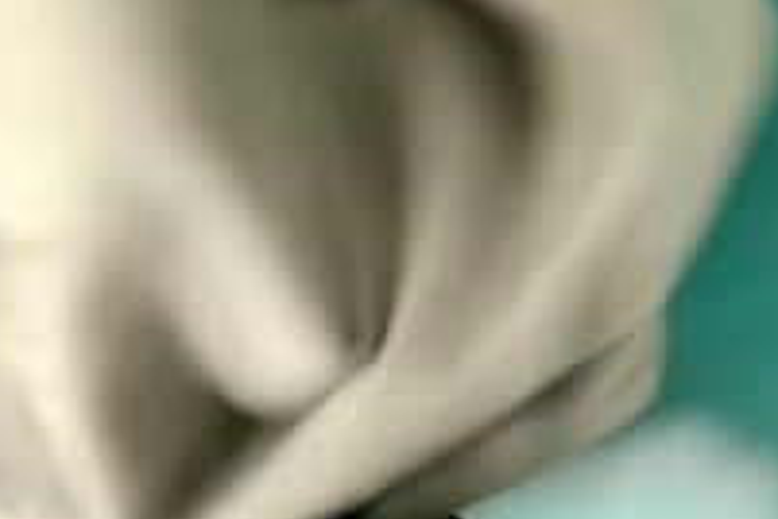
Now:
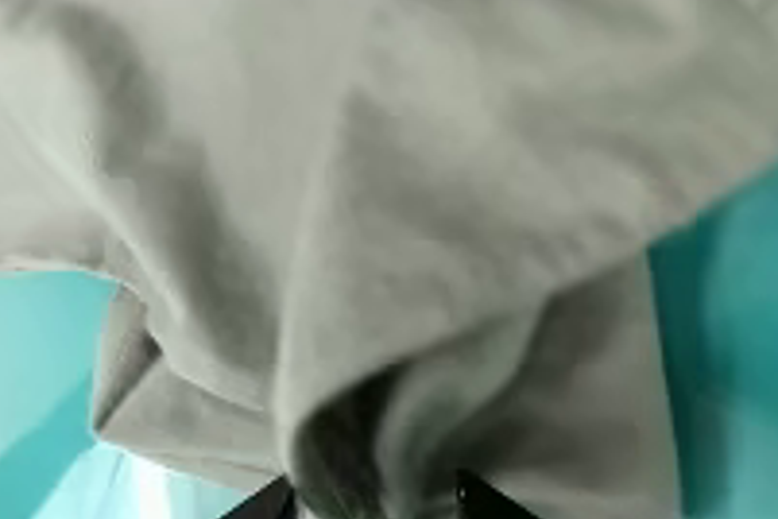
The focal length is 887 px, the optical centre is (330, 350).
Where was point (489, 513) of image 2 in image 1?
on the gripper
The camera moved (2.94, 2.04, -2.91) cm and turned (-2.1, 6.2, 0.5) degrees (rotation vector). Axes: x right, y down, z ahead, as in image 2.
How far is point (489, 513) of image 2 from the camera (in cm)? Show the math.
Match in image 1: it moves with the camera, so can't triangulate
Estimated depth ≈ 14.4 cm
